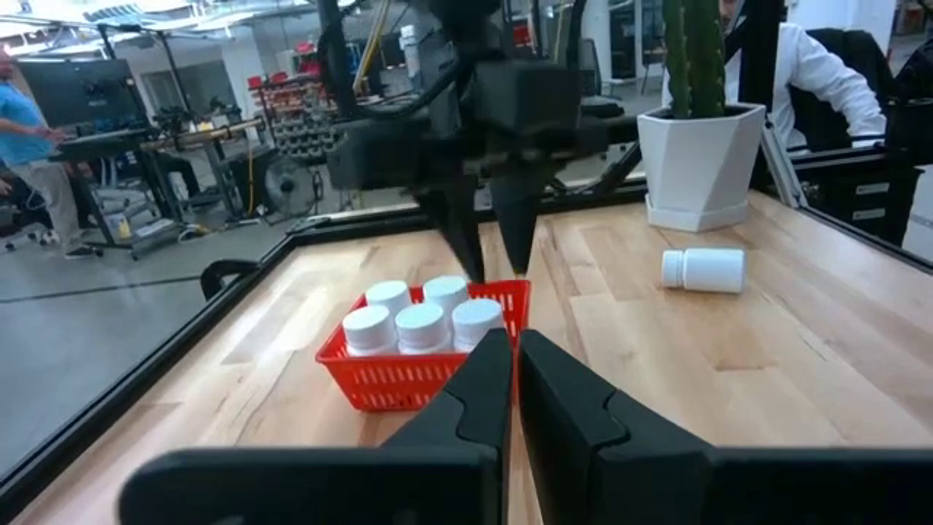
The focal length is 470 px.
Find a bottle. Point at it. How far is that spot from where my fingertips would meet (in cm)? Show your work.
Where the fingertips would meet: pixel (514, 349), depth ≈ 11.0 cm
Bottle: pixel (697, 269), depth ≈ 42.0 cm
Forward = object depth - fingertip depth = 42.0 - 11.0 = 31.0 cm
Right of the fingertips ≈ 19.2 cm
Down from the fingertips ≈ -1.7 cm
Straight-line distance = √(forward² + right² + down²) = √(31.0² + 19.2² + (-1.7)²) = 36.5 cm
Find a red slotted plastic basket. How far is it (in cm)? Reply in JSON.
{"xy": [387, 381], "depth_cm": 33.4}
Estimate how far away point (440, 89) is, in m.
0.263
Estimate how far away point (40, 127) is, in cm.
281.2
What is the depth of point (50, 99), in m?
2.829
